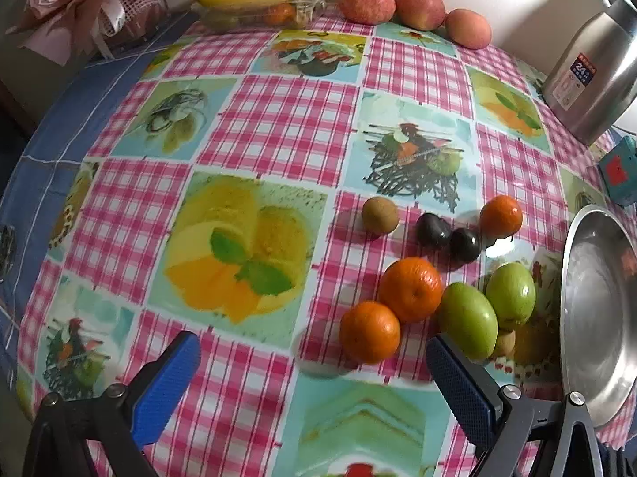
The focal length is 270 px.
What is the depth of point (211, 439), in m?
0.144
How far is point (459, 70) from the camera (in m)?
0.245
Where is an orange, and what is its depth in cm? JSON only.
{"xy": [368, 333], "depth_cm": 14.1}
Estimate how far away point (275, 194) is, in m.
0.201
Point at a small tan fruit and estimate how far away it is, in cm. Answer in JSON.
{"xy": [381, 214], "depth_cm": 17.2}
